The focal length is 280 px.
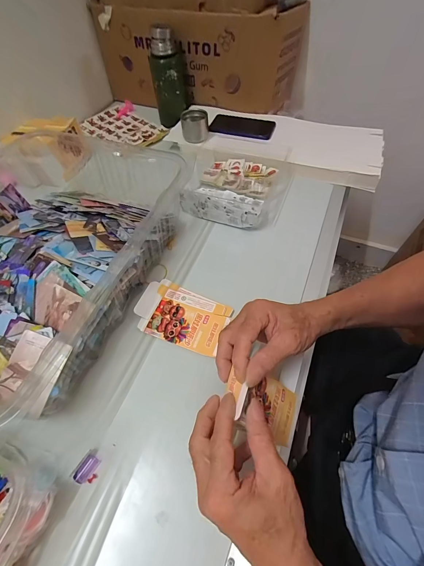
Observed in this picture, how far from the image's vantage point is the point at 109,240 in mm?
422

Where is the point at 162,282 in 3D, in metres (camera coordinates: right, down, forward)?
(-0.083, 0.000, 0.469)

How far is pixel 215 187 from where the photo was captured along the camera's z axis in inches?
24.27

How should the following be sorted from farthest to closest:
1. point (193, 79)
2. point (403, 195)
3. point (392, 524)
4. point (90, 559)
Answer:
point (403, 195) > point (193, 79) > point (90, 559) > point (392, 524)

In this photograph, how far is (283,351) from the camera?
29.3 centimetres

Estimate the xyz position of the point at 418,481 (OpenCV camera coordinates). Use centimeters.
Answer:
(17.0, 16.3, 22.8)

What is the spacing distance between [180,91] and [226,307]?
635 mm

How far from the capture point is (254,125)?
735mm

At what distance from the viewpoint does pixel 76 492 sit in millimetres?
321

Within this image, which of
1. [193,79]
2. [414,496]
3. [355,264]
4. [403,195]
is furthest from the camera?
[355,264]

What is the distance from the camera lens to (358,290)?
34.8 cm

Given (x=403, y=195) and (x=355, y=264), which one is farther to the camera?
(x=355, y=264)

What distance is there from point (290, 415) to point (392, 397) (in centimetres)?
11.7

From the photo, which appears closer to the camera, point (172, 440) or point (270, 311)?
point (270, 311)

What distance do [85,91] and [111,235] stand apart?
673 millimetres

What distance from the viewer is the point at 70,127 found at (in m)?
0.65

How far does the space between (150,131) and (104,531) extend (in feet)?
2.77

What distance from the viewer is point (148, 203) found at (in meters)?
0.54

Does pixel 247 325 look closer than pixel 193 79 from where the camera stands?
Yes

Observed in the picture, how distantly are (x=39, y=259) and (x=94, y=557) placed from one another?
359 millimetres

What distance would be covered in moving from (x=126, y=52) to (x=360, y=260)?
1290 mm

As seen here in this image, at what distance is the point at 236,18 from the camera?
0.62 metres

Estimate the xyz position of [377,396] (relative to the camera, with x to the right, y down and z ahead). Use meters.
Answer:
(0.224, 0.154, 0.377)
